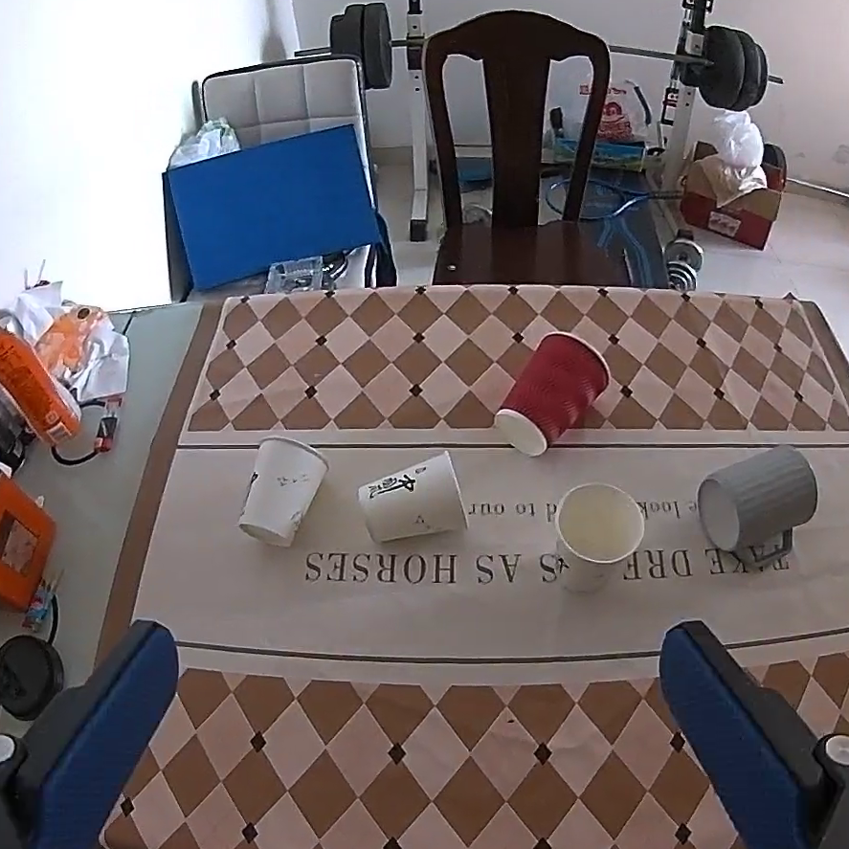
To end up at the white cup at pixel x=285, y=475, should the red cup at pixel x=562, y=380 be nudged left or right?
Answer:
Left.
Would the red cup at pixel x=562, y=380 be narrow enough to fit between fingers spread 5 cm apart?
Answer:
No.
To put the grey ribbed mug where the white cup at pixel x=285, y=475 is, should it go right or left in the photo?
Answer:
Left.
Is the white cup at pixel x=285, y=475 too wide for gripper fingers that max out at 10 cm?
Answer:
No.
